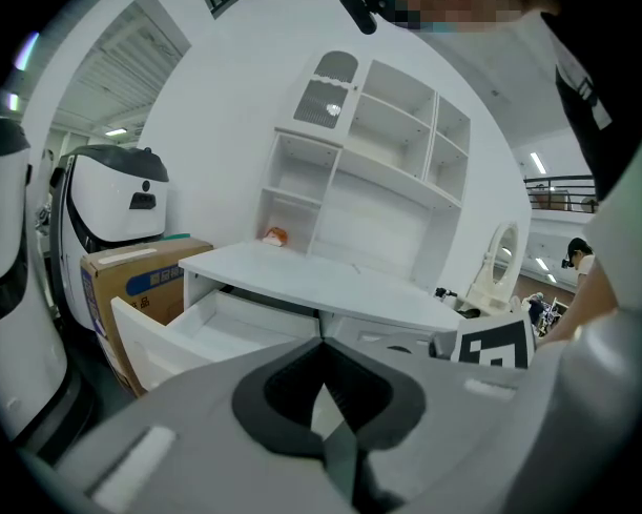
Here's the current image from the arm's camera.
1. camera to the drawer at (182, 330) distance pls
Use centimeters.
27.8
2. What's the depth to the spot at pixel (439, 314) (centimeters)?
45.5
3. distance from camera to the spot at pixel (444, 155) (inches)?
27.7
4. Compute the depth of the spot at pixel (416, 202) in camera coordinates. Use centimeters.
88.2
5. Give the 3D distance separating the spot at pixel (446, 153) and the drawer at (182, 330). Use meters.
1.366
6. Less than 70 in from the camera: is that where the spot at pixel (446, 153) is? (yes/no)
yes
